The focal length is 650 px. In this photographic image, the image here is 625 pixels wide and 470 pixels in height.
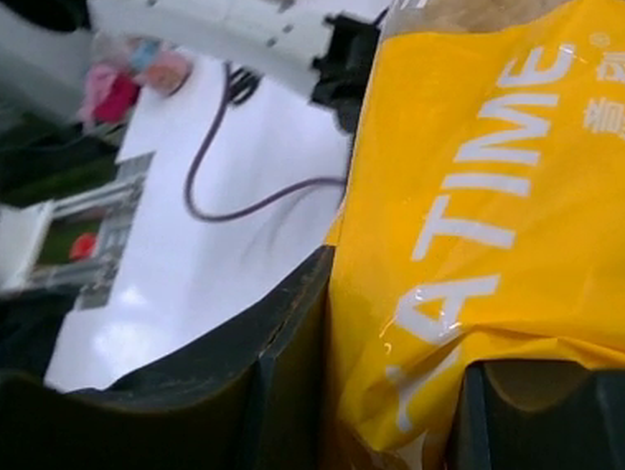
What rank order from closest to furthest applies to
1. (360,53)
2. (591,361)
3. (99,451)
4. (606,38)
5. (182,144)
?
(99,451) < (591,361) < (606,38) < (360,53) < (182,144)

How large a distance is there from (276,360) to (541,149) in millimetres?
53

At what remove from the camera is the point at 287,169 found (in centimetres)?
78.3

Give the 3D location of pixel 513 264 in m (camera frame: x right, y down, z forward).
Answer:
(0.030, 0.004, 0.093)

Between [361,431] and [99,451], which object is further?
[361,431]

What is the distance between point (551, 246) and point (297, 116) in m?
0.74

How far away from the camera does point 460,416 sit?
90 mm

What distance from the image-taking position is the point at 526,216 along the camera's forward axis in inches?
3.79

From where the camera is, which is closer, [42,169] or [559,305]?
[559,305]

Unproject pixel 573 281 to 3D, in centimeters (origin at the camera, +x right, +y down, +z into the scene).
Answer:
(3.7, 0.7, 8.8)

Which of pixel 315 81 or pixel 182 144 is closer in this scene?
pixel 315 81

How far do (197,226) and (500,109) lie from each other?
77.0cm

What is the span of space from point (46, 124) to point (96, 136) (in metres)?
0.49

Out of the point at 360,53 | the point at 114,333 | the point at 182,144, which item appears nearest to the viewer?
the point at 360,53

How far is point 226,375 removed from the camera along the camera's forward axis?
0.261ft

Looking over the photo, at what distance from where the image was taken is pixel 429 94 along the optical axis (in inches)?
4.89

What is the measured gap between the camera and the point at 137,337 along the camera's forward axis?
845mm

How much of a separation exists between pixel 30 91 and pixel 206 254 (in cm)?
256.5

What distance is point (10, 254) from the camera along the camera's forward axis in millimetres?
1036

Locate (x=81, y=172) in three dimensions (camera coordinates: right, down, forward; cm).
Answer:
(-93.9, -26.5, 282.3)

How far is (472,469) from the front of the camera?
7.6 cm

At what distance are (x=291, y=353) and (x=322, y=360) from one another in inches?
1.03

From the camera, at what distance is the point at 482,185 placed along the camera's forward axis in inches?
4.08
